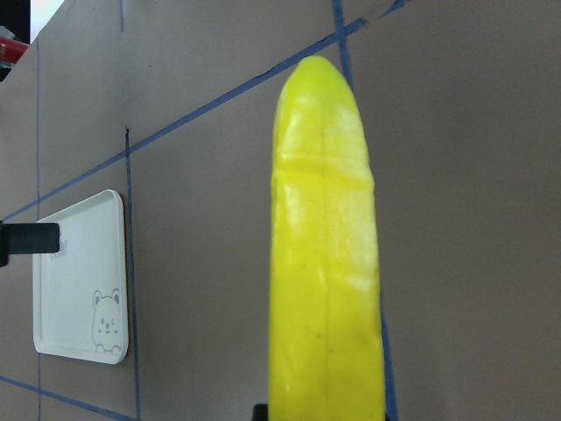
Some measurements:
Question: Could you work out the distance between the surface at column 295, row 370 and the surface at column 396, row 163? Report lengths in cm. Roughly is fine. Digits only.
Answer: 25

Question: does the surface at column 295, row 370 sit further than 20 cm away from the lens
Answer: no

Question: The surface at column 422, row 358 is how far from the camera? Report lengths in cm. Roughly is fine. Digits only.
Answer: 31

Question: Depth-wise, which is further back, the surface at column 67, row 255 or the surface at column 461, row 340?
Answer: surface at column 67, row 255

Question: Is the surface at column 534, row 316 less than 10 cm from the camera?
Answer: no

